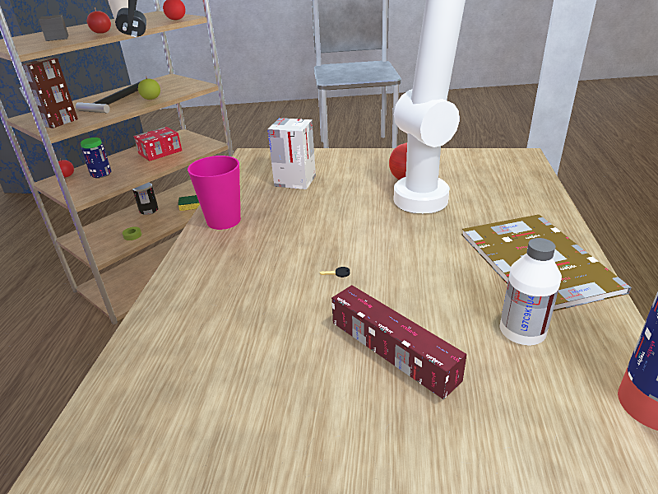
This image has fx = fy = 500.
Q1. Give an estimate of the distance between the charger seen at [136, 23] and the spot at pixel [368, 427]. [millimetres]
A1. 553

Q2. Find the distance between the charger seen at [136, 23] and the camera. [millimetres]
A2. 615

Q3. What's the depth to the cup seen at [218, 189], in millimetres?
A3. 869

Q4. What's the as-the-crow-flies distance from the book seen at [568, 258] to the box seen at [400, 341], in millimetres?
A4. 353

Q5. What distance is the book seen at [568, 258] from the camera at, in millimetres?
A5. 780

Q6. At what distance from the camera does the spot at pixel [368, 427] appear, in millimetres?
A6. 556

